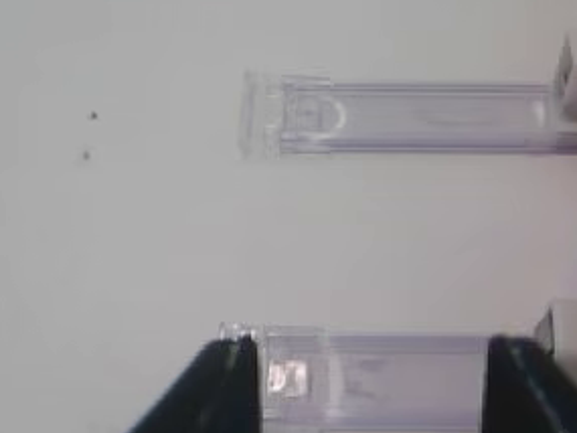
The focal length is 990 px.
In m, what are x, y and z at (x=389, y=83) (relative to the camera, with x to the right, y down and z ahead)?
(0.042, -0.055, 0.406)

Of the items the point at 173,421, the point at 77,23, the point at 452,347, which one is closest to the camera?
the point at 173,421

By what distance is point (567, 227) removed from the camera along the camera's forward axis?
1.195ft

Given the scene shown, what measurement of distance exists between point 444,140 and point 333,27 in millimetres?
77

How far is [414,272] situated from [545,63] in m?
0.114

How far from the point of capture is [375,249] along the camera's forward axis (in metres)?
0.367

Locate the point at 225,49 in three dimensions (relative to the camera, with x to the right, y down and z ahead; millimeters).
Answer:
(-27, -72, 424)

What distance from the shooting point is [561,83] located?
379mm

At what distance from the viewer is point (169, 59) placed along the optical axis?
0.424 m

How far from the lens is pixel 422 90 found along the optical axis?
1.320ft

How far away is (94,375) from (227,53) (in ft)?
0.488

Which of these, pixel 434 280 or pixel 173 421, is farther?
pixel 434 280

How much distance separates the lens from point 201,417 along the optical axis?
96 mm

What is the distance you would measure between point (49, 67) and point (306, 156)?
0.120 m

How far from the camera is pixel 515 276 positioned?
0.356 m

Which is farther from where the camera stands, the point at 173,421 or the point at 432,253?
the point at 432,253

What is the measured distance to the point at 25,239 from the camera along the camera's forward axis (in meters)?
0.381

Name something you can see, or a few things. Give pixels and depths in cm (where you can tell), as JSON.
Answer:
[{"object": "side racks", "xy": [414, 112], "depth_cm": 39.8}, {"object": "clear plastic rack", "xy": [391, 379]}]
